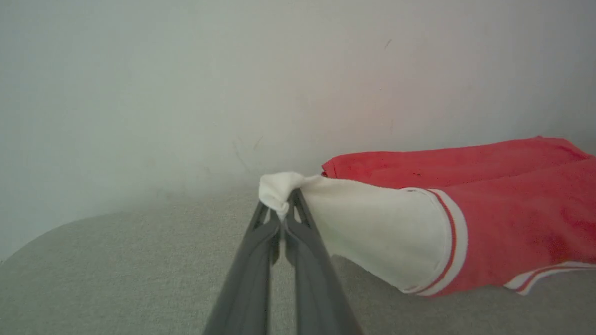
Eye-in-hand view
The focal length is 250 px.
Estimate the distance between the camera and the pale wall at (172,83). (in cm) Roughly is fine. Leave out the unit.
34
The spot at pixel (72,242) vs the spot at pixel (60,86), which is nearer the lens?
spot at pixel (72,242)
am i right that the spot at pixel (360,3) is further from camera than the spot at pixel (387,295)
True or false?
True.
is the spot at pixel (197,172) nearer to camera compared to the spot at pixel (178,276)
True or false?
False.
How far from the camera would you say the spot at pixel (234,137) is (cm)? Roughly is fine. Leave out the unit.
40
